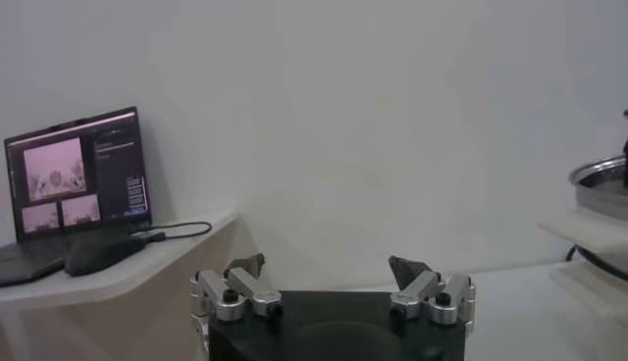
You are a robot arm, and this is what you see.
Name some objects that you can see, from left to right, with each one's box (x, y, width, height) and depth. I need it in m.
black laptop: [0, 107, 151, 178]; 0.721 m
black computer mouse: [65, 236, 81, 41]; 0.418 m
black cable: [145, 221, 68, 21]; 0.526 m
black cable: [575, 246, 53, 36]; 0.308 m

